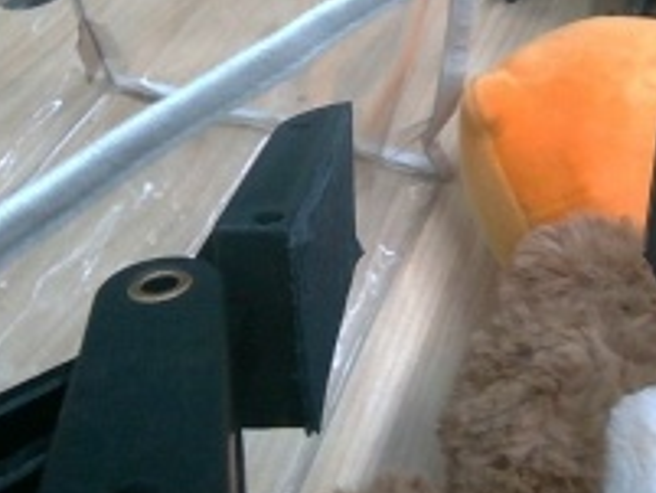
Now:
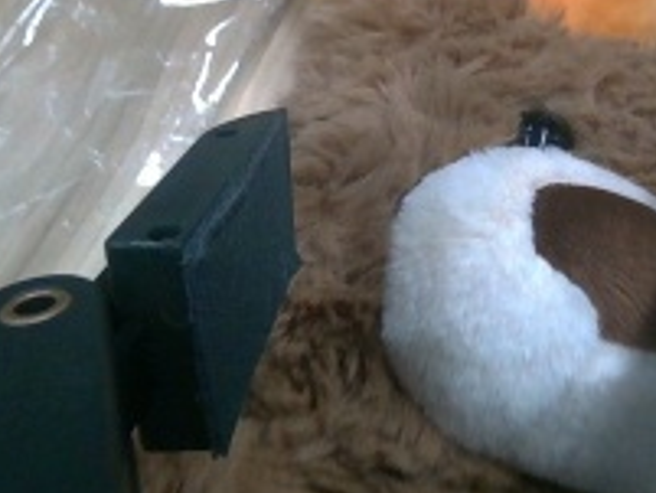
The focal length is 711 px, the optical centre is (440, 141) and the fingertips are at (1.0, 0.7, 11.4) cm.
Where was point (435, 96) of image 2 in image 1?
[624, 343]
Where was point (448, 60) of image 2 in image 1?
[624, 312]
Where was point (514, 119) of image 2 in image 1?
out of view
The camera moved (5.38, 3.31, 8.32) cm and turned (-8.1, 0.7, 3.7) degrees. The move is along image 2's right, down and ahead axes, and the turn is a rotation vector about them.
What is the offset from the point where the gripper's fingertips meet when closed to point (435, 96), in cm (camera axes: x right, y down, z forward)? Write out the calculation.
Same point in image 1: (624, 343)
Lens distortion: small
With the camera's turn undone = (624, 343) rotated by (8.1, -0.7, -3.7) degrees = (619, 226)
Disparity in x = 619 − 435 = 184 px
Pixels from centre = 619 − 440 = 179 px
Depth = (focal length × move right − pixels from centre × move ahead) / disparity = (711 × 5.38 − 179 × 8.32) / 184 = (3825.18 − 1489.28) / 184 = 2335.9 / 184 = 12.7 cm
Right of the camera = (x − centre x) × depth / focal length = (435 − 440) × 12.7 / 711 = -0.1 cm
Down from the camera = (y − centre y) × depth / focal length = (96 − 141) × 12.7 / 711 = -0.8 cm
Offset = (right, down, depth) − fingertips = (-0.1, -0.8, 12.7) − (1.0, 0.7, 11.4) = (-1.1, -1.5, 1.3) cm
Is that point where the fingertips would close? no
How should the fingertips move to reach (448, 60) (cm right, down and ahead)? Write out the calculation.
Same point in image 1: (624, 312)
Lens distortion: small
With the camera's turn undone = (624, 312) rotated by (8.1, -0.7, -3.7) degrees = (618, 197)
Disparity in x = 618 − 448 = 170 px
Pixels from centre = 618 − 440 = 178 px
Depth = (focal length × move right − pixels from centre × move ahead) / disparity = (711 × 5.38 − 178 × 8.32) / 170 = (3825.18 − 1480.96) / 170 = 2344.22 / 170 = 13.8 cm
Right of the camera = (x − centre x) × depth / focal length = (448 − 440) × 13.8 / 711 = 0.2 cm
Down from the camera = (y − centre y) × depth / focal length = (60 − 141) × 13.8 / 711 = -1.6 cm
Offset = (right, down, depth) − fingertips = (0.2, -1.6, 13.8) − (1.0, 0.7, 11.4) = (-0.8, -2.3, 2.4) cm
Is that point where the fingertips would close? no
